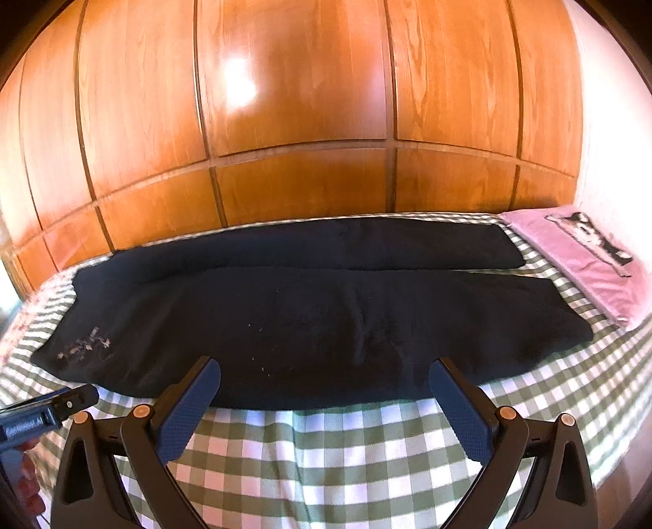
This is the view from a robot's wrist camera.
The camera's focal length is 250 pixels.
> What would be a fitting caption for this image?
Black pants laid out on a checked bed
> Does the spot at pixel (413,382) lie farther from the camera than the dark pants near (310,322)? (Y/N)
N
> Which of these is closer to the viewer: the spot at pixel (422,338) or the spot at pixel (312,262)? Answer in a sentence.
Between the spot at pixel (422,338) and the spot at pixel (312,262), the one closer to the camera is the spot at pixel (422,338).
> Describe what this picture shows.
A pair of black pants lies spread out on a green-and-white checked cloth in front of a wooden panel, with a pink pillow at the right and dark gripper jaws in the foreground.
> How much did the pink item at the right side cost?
Can't tell from the photo
